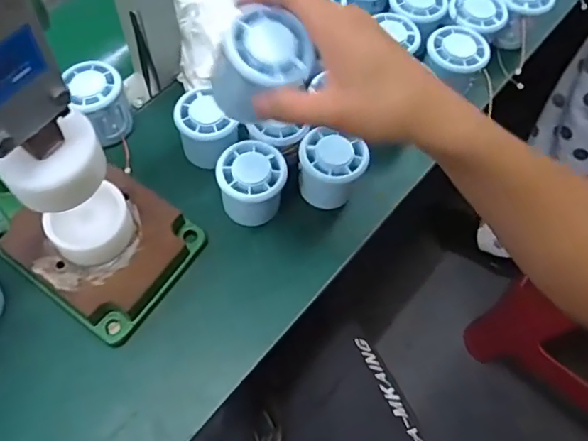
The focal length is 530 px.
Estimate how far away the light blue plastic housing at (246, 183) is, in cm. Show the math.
Endpoints: (250, 139), (250, 227)
Real size ≈ 7.6 cm
Apparent size = 227 - 139 = 88 px
Depth = focal length · real size / apparent size = 530 · 7.6 / 88 = 45.8 cm
